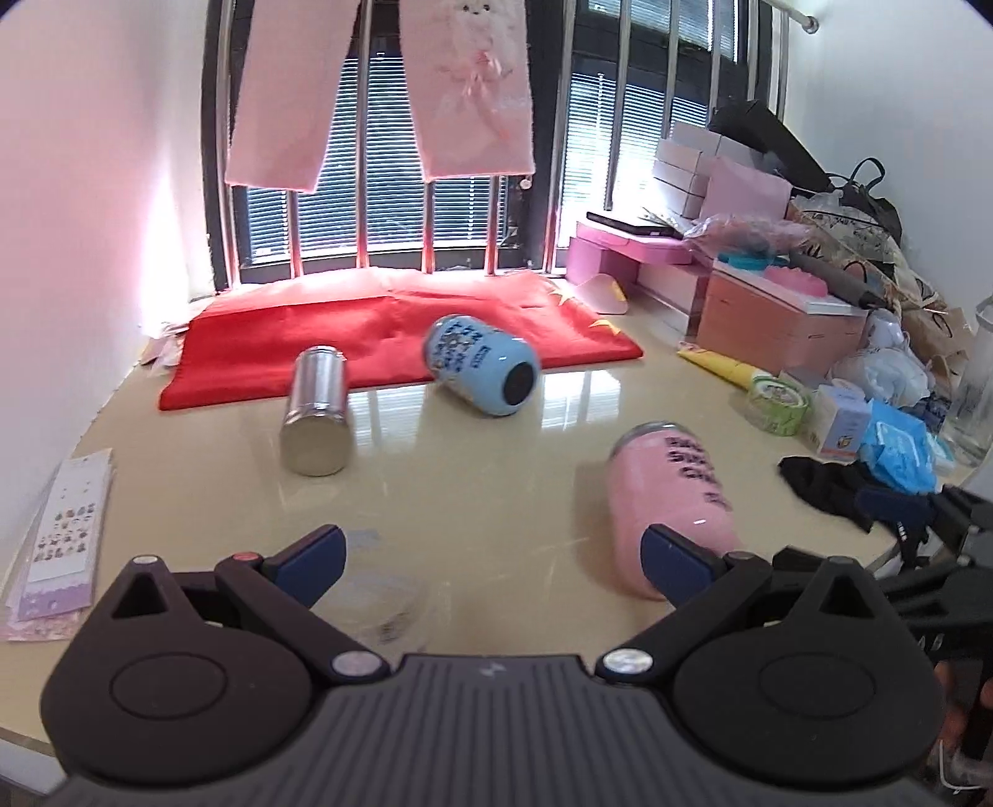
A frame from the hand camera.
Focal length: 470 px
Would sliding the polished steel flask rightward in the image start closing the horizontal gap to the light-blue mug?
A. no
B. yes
B
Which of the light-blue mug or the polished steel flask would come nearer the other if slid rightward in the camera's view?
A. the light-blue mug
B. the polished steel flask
B
